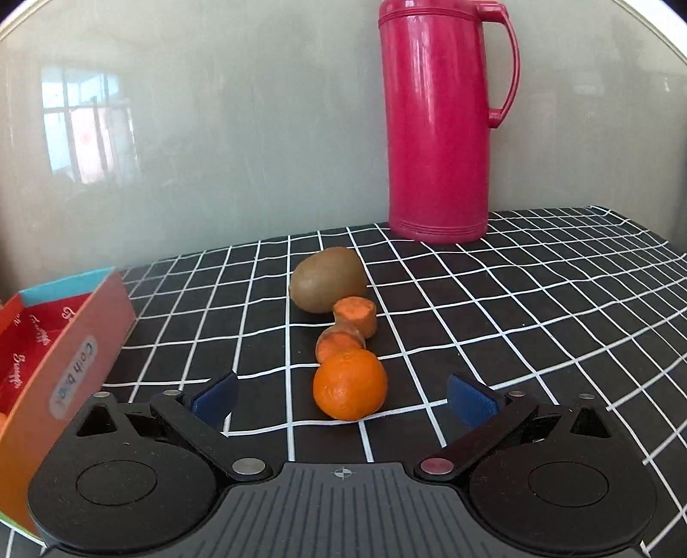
1. camera-relative depth of the orange fruit at [349, 384] versus the brown kiwi: farther or closer?
closer
2. If someone slid the orange fruit at [349, 384] over to the brown kiwi, would it travel up or down in the frame?
up
3. With the gripper fingers opening to 20 mm, is the orange fruit at [349, 384] narrow enough to fit between them?
No.
